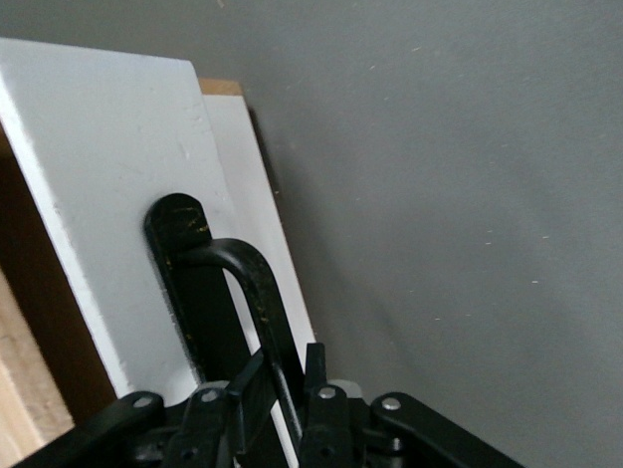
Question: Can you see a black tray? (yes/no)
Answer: no

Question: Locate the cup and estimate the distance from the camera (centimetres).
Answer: No cup in view, so I can't say.

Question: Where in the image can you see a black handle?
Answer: (253, 294)

